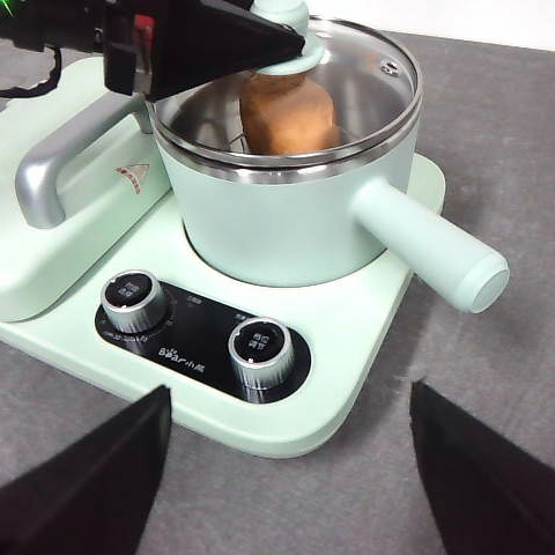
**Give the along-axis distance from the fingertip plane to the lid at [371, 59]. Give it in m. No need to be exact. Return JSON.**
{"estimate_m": 0.25}

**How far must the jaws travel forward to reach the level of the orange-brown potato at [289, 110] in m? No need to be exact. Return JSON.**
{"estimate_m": 0.21}

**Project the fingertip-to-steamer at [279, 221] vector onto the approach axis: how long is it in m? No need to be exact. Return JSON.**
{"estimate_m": 0.17}

